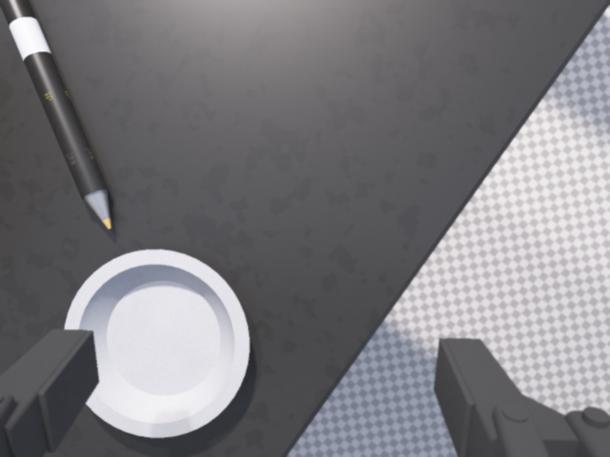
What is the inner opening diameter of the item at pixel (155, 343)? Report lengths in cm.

5.3cm

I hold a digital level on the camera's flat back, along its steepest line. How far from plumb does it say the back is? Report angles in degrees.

87 degrees

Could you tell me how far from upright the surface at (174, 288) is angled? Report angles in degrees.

90 degrees

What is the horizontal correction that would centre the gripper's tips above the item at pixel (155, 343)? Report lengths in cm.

4.2cm

